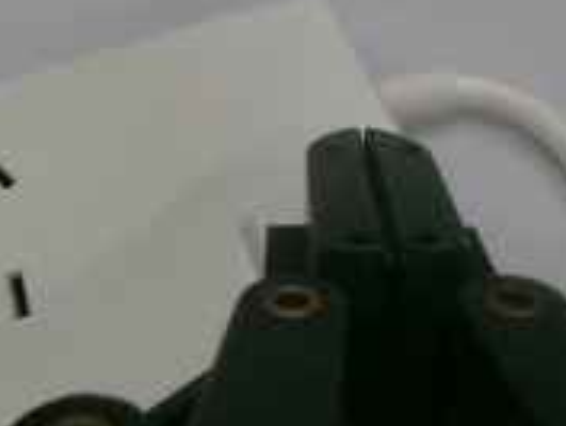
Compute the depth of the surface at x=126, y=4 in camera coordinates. 0.169 metres
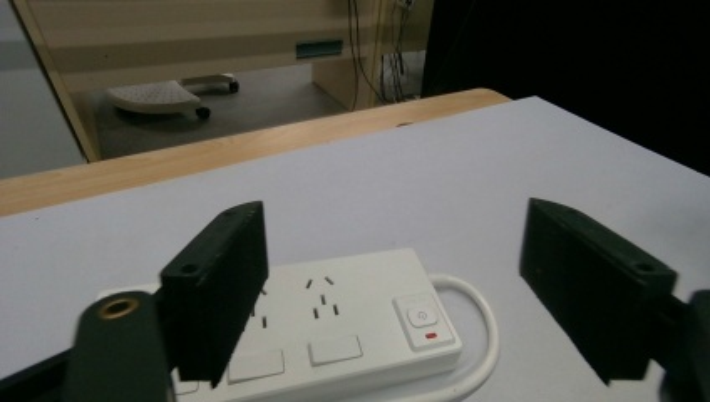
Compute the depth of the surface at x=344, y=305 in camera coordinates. 0.232 metres
